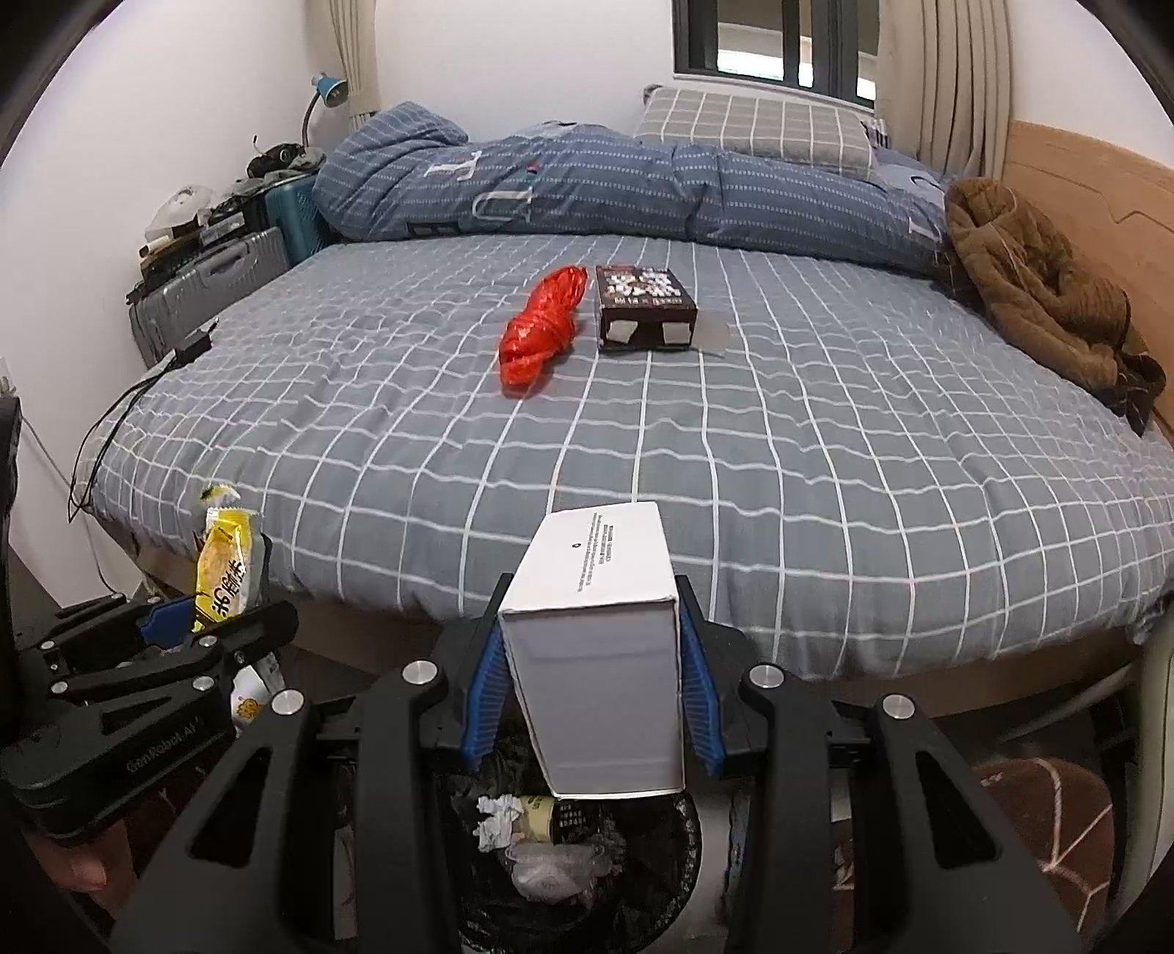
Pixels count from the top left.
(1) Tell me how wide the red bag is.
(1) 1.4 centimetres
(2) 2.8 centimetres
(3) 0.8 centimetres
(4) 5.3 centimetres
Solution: 4
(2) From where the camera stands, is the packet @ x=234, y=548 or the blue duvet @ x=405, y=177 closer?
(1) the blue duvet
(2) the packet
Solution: 2
